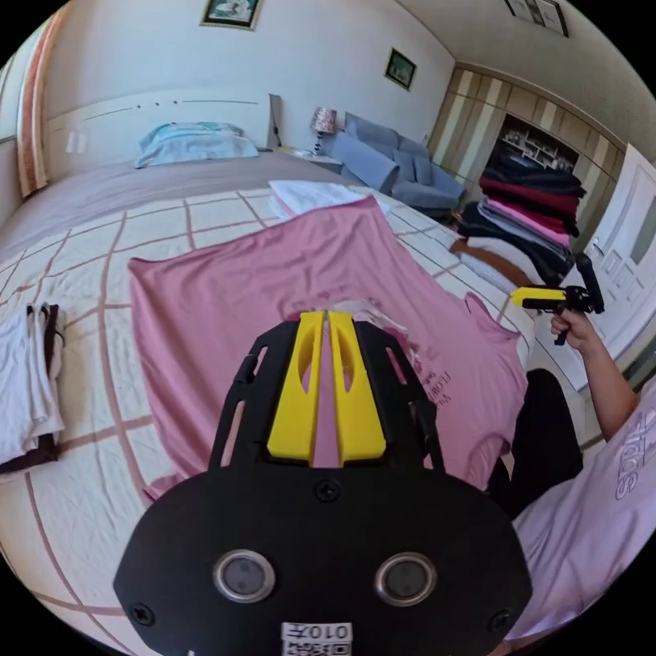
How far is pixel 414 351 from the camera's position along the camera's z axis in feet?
1.110

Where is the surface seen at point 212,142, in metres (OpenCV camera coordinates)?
(-0.744, -1.208, 1.054)

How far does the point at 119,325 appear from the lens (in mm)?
240

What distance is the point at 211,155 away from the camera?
1068 millimetres

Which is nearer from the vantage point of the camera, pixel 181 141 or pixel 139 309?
pixel 139 309

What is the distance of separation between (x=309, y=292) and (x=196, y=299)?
18.4 cm

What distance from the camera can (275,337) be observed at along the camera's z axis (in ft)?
0.335

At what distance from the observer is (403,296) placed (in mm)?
431

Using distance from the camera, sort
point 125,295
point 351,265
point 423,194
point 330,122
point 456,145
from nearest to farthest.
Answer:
1. point 125,295
2. point 351,265
3. point 330,122
4. point 423,194
5. point 456,145

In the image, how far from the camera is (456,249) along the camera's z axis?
26.86 inches

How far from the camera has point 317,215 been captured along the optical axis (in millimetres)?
486

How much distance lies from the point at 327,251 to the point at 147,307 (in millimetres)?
351

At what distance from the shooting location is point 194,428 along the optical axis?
0.196 metres

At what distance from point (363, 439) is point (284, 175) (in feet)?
3.954

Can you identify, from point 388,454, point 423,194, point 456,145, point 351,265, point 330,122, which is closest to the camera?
point 388,454

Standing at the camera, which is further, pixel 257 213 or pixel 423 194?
pixel 423 194

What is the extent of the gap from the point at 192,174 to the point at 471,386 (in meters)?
1.256

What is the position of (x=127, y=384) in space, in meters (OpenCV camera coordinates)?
(-0.234, 0.070, 0.198)

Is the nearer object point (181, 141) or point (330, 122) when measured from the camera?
point (181, 141)

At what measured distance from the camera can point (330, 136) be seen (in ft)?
6.033

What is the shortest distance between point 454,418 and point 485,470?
4.03 inches

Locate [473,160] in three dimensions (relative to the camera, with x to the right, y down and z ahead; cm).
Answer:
(238.9, -263.4, 257.9)

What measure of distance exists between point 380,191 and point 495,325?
5.981ft
